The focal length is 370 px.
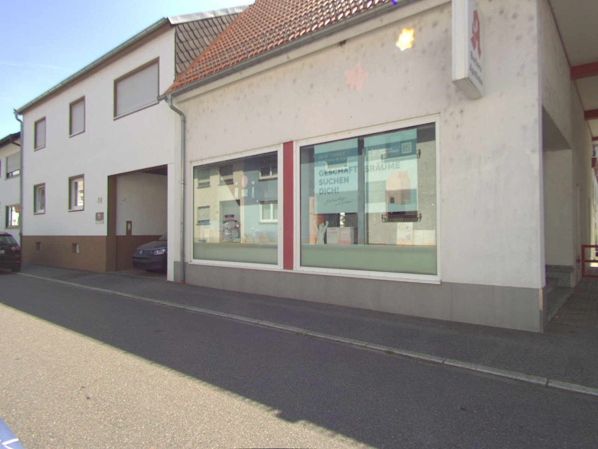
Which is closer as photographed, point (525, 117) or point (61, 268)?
point (525, 117)

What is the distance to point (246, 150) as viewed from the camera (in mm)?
8867

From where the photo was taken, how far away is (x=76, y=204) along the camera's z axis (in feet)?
49.1

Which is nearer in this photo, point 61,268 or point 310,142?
point 310,142

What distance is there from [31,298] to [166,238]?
5.02m

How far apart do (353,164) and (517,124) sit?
2.68 meters

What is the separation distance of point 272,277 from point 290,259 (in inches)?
24.5

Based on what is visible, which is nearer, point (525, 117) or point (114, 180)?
point (525, 117)

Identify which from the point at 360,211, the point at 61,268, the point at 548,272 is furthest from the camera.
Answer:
the point at 61,268

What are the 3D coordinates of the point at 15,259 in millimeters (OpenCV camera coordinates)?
(-10966, 1338, 13792)

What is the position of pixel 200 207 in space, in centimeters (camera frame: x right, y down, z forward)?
(-280, -47, 1044)

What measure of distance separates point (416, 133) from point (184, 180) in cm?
633

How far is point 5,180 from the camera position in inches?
821

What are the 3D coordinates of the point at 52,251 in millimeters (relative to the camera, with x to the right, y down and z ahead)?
(-10663, 1140, 15531)

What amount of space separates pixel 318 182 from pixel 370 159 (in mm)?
1209

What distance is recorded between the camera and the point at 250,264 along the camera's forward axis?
8.74 meters

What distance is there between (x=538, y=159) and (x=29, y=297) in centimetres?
1081

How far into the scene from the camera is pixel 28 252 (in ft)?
56.9

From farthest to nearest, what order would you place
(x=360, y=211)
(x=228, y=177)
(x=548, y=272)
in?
(x=228, y=177), (x=360, y=211), (x=548, y=272)

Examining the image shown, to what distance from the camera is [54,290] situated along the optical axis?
9997 millimetres

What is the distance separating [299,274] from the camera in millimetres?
7817

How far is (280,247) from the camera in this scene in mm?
8202

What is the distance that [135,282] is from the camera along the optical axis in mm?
10821
